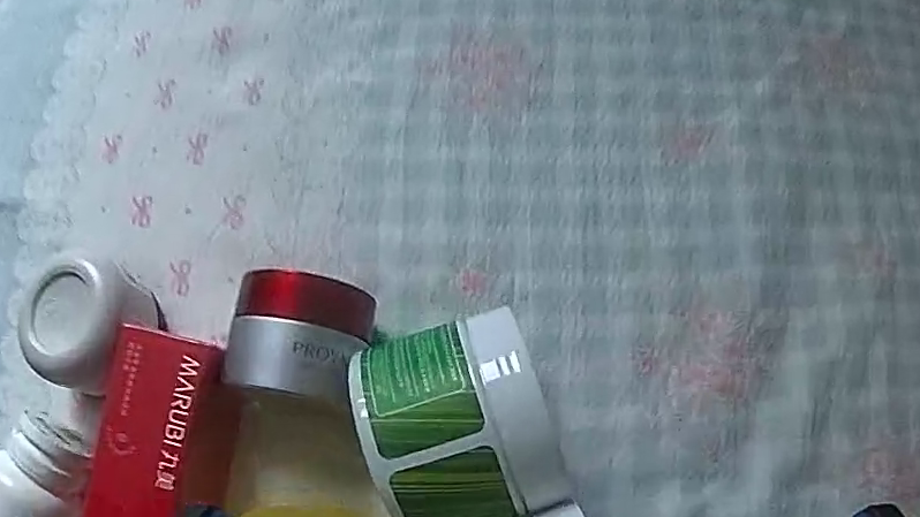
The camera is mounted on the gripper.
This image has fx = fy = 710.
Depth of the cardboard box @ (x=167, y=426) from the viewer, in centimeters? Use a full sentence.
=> Relative to the camera, the cardboard box @ (x=167, y=426) sits at a depth of 22.7 cm.
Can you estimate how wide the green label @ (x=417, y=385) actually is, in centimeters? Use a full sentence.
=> The true width of the green label @ (x=417, y=385) is 3.2 cm.
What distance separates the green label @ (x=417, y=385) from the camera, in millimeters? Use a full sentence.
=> The green label @ (x=417, y=385) sits 207 mm from the camera.
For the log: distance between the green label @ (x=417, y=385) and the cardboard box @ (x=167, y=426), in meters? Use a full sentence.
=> The estimated distance from the cardboard box @ (x=167, y=426) to the green label @ (x=417, y=385) is 0.101 m.
